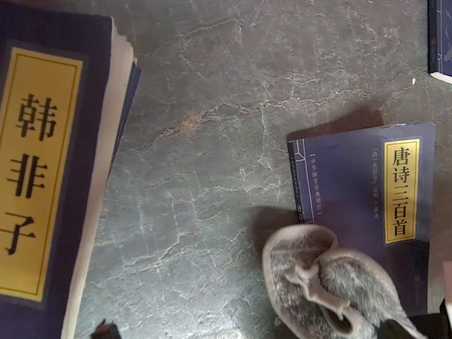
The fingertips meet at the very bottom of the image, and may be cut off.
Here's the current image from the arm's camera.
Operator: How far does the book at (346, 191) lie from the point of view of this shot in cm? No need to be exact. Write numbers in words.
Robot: twenty-six centimetres
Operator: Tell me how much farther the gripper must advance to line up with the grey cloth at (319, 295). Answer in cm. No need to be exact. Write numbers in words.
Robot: eight centimetres
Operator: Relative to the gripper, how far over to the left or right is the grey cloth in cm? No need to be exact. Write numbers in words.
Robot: five centimetres to the right
